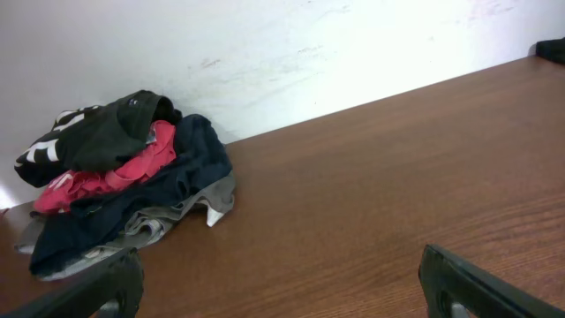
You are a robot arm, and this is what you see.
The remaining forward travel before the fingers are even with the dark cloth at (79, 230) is 22.8 centimetres.
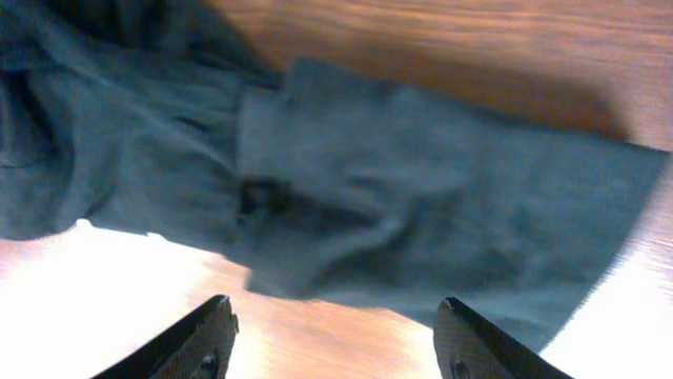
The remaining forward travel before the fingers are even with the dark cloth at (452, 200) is 9.7 centimetres.
